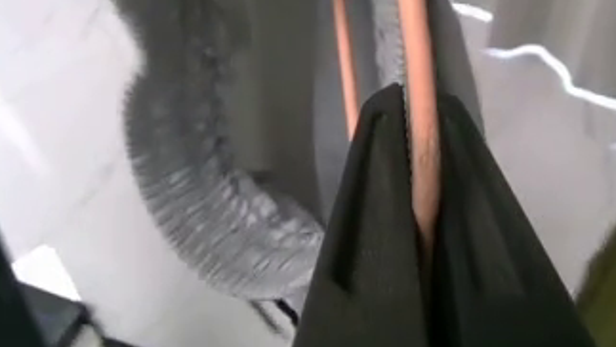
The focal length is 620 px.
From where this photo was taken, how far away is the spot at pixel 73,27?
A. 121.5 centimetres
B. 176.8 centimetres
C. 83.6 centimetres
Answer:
B.
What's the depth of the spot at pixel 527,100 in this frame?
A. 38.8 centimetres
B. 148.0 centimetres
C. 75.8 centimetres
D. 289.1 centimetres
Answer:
B.
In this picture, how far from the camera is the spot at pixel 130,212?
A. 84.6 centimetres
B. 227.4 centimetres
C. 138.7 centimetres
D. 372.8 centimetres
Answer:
C.
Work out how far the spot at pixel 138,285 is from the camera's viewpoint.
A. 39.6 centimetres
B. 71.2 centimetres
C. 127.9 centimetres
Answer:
C.
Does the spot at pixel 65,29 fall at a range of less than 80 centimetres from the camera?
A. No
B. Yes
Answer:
A.
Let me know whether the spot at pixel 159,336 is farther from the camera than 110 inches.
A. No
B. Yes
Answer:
A.
